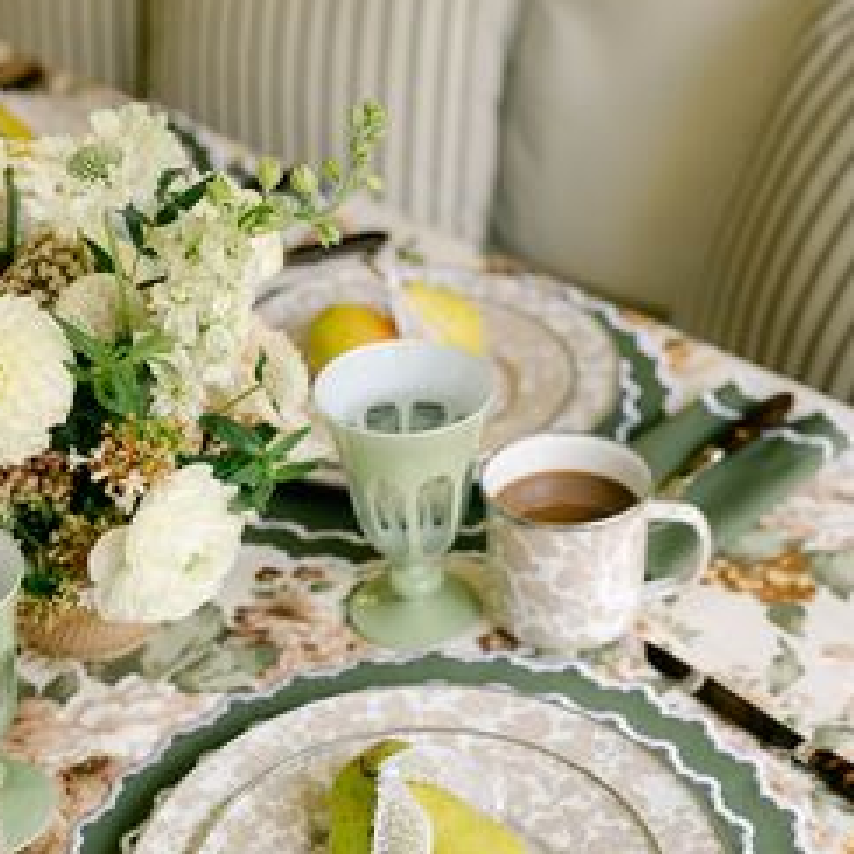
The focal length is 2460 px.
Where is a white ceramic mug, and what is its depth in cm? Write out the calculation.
Pixel: (579, 554)
Endpoints: (568, 649), (589, 435)
Size in pixels = √((589 − 568)² + (649 − 435)²) = 215 px
Physical size ≈ 10.7 cm
Distance = focal length × physical size ÷ size in pixels = 2460 × 10.7 ÷ 215 = 122.4 cm
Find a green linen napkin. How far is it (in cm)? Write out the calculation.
Pixel: (733, 474)
Endpoints: (652, 537), (831, 421)
Size in pixels = √((831 − 652)² + (537 − 421)²) = 213 px
Physical size ≈ 11.8 cm
Distance = focal length × physical size ÷ size in pixels = 2460 × 11.8 ÷ 213 = 136.3 cm
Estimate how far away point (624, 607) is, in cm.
124.0
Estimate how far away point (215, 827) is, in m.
1.14
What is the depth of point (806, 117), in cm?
170.2
